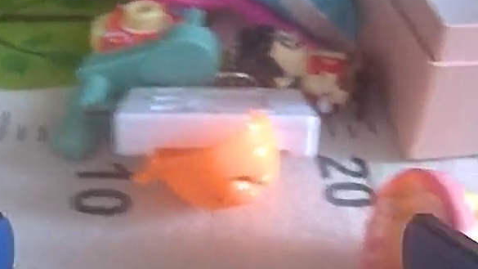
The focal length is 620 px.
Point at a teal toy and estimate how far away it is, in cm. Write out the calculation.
Pixel: (183, 56)
Endpoints: (60, 122), (211, 32)
Size in the image = √((211 - 60)² + (122 - 32)²) = 176 px
Physical size ≈ 7.7 cm
Depth = focal length × physical size / size in the image = 620 × 7.7 / 176 = 27.1 cm
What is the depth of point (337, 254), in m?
0.21
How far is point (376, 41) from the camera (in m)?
0.29
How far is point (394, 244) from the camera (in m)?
0.18
